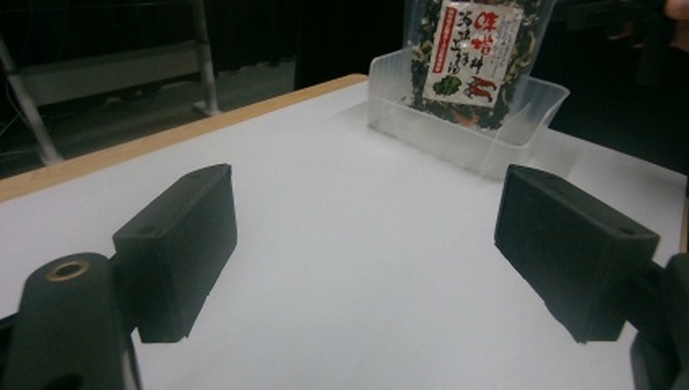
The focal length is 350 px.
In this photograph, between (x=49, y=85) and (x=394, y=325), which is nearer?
(x=394, y=325)

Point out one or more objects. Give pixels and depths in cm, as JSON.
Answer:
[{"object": "bag", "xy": [473, 56], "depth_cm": 44.5}]

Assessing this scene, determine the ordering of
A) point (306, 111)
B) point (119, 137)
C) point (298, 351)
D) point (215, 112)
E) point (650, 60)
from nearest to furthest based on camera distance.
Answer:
point (298, 351)
point (650, 60)
point (306, 111)
point (119, 137)
point (215, 112)

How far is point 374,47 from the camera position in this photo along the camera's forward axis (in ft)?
4.28

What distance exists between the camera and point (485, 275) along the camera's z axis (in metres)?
0.31

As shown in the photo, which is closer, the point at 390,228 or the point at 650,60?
the point at 390,228

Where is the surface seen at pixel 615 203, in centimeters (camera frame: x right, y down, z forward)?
(32.3, 1.0, 41.9)

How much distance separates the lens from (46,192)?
1.107 ft

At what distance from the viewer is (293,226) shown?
33.3 centimetres

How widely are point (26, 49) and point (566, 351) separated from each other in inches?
78.29

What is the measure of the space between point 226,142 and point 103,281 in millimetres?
411

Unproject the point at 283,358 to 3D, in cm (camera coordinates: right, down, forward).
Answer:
(-4.0, 10.7, 23.0)

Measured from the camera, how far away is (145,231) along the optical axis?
0.07 meters

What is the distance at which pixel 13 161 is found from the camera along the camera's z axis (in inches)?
56.45

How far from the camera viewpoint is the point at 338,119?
21.03 inches

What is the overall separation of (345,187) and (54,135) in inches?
73.54

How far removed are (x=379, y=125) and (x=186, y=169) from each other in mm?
261

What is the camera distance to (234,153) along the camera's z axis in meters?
0.43
